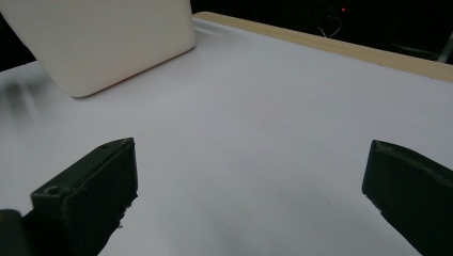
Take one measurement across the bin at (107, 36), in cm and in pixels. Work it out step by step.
Actual size ≈ 22.9 cm
Edge pixels: (29, 49), (189, 49)
Apparent size = 189 − 29 = 160 px
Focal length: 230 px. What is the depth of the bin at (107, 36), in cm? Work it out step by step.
Depth = focal length × actual size ÷ apparent size = 230 × 22.9 ÷ 160 = 32.9 cm
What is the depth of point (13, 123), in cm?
32.7
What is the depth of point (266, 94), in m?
0.304
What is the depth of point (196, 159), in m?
0.235
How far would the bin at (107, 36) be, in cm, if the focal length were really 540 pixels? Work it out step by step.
Depth = focal length × actual size ÷ apparent size = 540 × 22.9 ÷ 160 = 77.3 cm
